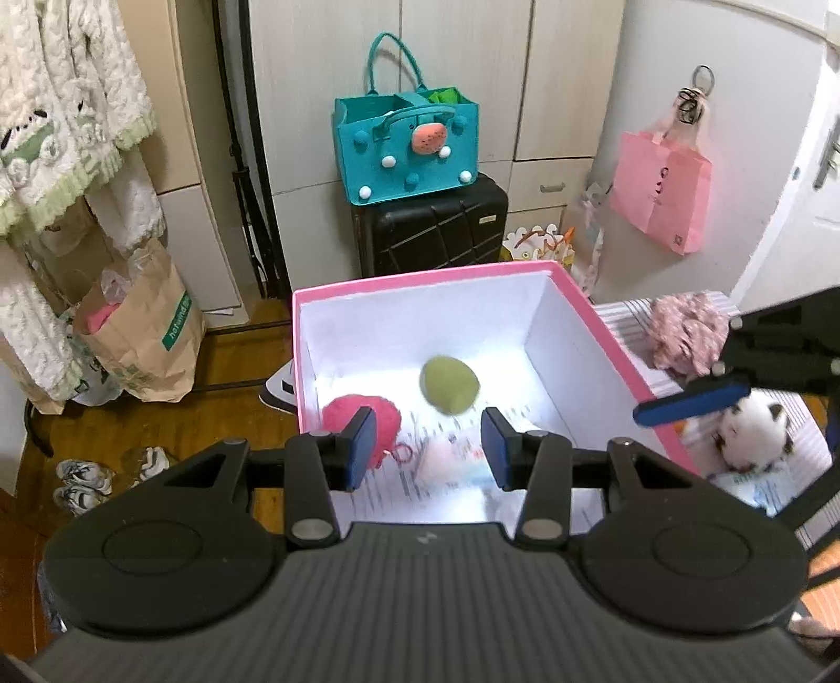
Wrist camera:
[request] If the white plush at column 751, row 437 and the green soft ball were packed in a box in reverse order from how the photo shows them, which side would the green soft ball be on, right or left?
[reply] Right.
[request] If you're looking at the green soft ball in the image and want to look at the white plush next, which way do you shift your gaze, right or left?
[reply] Right.
